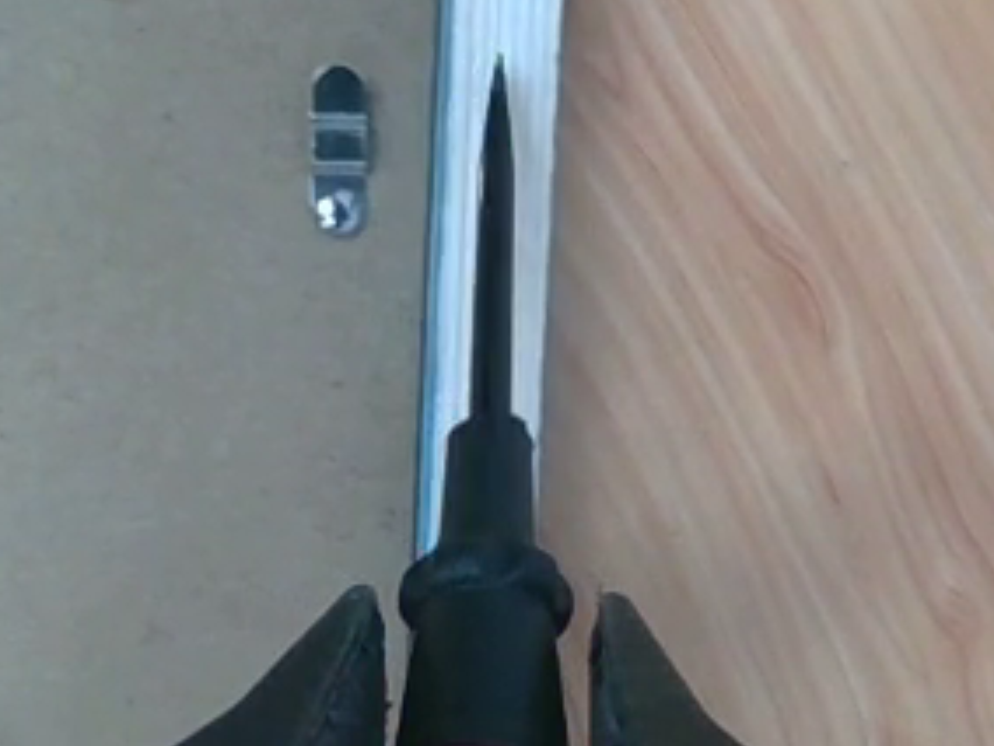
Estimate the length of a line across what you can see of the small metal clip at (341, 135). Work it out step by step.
True size ~ 2.4 cm
Edges: (341, 64), (341, 236)
Apparent size = 236 - 64 = 172 px
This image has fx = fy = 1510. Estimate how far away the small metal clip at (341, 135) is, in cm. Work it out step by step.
Depth = focal length * true size / apparent size = 1510 * 2.4 / 172 = 21.1 cm
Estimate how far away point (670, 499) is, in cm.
23.4
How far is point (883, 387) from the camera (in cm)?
24.1
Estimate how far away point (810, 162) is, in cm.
23.7
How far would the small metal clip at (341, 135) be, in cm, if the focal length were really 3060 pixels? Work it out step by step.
Depth = focal length * true size / apparent size = 3060 * 2.4 / 172 = 42.7 cm
